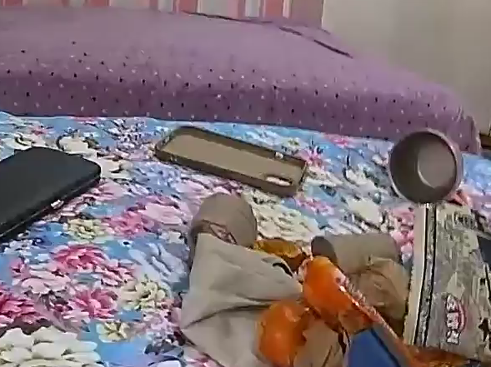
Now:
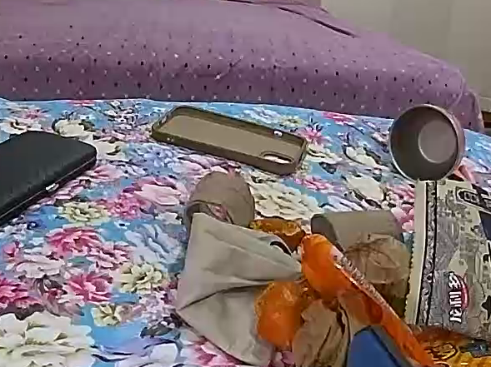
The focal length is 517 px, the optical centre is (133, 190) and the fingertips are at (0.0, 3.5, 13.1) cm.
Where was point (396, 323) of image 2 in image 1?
[395, 342]
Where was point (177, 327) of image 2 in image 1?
[180, 345]
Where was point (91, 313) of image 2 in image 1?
[96, 329]
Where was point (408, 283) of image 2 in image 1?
[407, 305]
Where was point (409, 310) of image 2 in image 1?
[407, 332]
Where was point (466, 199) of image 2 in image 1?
[464, 223]
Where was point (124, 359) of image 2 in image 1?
out of view
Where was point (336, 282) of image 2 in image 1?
[337, 303]
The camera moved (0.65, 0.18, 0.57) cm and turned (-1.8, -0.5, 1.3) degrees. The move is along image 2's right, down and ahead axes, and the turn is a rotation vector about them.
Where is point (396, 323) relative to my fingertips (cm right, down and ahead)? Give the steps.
Match in image 1: (395, 342)
Lens distortion: too large to triangulate
Depth ≈ 20.8 cm
Right of the camera ≈ 12.0 cm
Down from the camera ≈ 6.1 cm
From the fingertips = (right, down, depth) - fingertips = (12.0, 6.1, 20.8) - (0.0, 3.5, 13.1) = (12.0, 2.6, 7.7) cm
Is that point where the fingertips would close? no
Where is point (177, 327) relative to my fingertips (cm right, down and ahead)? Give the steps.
Match in image 1: (180, 345)
Lens distortion: too large to triangulate
Depth ≈ 27.0 cm
Right of the camera ≈ 2.4 cm
Down from the camera ≈ 7.4 cm
From the fingertips = (right, down, depth) - fingertips = (2.4, 7.4, 27.0) - (0.0, 3.5, 13.1) = (2.4, 3.9, 13.9) cm
Is that point where the fingertips would close? no
